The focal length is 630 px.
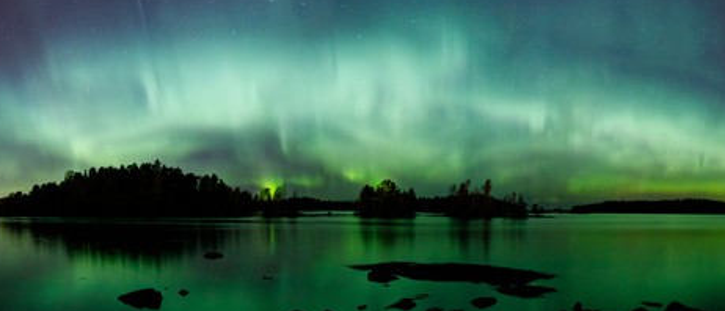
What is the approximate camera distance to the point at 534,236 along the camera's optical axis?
6416 cm

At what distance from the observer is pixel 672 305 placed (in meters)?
12.4

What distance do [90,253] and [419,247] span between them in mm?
21980

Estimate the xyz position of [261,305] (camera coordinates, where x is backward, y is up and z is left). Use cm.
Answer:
(-2031, -482, 325)

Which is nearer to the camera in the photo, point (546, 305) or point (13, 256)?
point (546, 305)

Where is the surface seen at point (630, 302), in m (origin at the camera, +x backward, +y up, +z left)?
(-20.01, -4.70, -8.57)

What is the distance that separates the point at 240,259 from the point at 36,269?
10076mm

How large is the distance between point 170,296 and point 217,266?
10.6m

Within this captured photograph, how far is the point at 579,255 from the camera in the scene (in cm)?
3971

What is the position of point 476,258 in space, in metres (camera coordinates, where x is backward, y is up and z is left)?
(-36.30, -5.95, -6.58)

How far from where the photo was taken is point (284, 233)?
232 ft

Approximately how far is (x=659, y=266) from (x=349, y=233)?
40397 mm

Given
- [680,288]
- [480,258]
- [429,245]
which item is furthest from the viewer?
[429,245]

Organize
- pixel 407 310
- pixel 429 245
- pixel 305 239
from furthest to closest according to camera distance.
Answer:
pixel 305 239
pixel 429 245
pixel 407 310

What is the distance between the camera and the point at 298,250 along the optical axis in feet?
144

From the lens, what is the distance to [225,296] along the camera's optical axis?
2115 cm

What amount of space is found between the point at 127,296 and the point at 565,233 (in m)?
63.9

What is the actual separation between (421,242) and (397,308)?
113 ft

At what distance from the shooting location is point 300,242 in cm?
5334

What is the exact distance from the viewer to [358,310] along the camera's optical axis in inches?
713

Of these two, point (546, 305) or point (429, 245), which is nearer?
point (546, 305)

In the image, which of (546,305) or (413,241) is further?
(413,241)

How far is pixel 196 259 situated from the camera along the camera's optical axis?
3496cm
